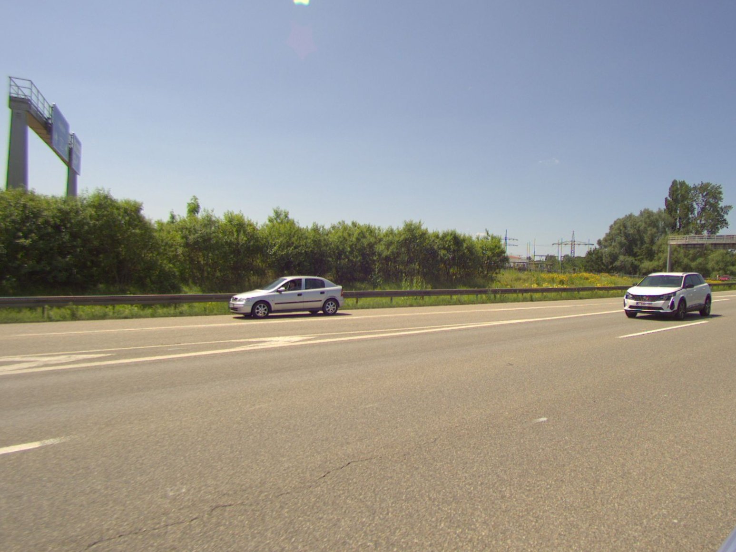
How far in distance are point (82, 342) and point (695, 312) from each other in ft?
68.9

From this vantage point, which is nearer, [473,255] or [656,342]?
[656,342]

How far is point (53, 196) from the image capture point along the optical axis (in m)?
21.7

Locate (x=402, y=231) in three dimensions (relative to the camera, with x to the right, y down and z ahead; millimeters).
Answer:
(2160, -2663, 28978)

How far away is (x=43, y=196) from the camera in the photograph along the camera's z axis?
19717mm

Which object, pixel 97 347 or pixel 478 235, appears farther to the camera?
pixel 478 235

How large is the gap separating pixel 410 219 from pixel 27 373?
78.9 ft

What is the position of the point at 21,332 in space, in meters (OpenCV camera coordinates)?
(-8.74, 1.38, 12.37)

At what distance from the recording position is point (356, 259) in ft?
87.4

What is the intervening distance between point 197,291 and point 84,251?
19.0 ft

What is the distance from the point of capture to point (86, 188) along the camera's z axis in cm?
2034

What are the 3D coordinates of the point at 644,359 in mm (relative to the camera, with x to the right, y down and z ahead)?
(4888, 1423, 8136)

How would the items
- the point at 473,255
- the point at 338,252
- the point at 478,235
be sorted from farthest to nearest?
the point at 478,235
the point at 473,255
the point at 338,252

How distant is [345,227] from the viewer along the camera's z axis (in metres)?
31.3

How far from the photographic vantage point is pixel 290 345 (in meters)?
9.92

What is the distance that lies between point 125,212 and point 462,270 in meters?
20.9

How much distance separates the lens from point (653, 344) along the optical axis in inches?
396

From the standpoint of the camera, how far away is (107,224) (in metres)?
20.0

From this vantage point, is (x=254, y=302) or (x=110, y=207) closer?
(x=254, y=302)

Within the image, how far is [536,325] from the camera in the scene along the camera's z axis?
13.8 metres

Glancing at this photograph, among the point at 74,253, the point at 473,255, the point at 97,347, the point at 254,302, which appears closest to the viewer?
the point at 97,347

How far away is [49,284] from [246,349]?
52.7 feet

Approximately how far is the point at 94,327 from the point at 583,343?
508 inches
